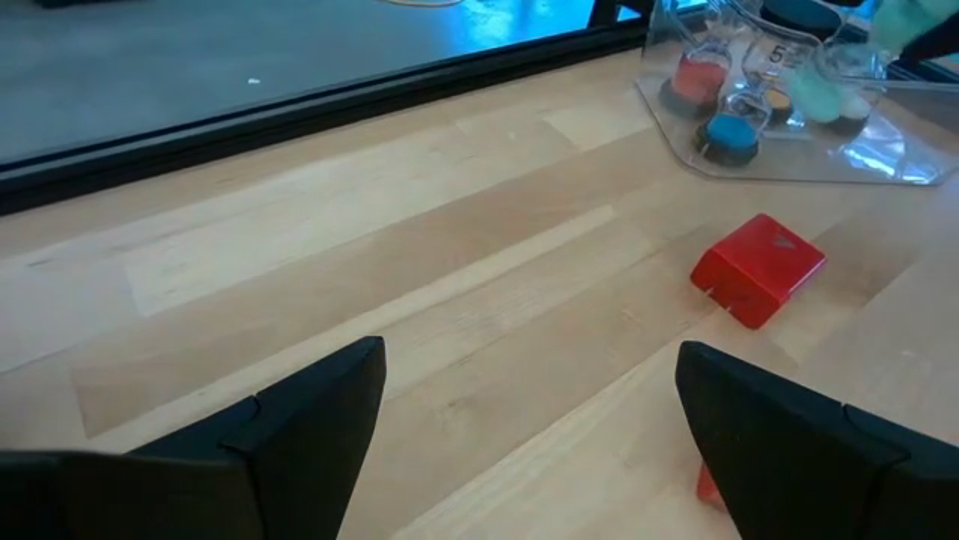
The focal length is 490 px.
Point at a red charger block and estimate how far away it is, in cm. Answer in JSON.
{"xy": [757, 264], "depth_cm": 25.7}
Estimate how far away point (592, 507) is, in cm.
19.4
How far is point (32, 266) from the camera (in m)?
0.23
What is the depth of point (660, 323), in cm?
25.7
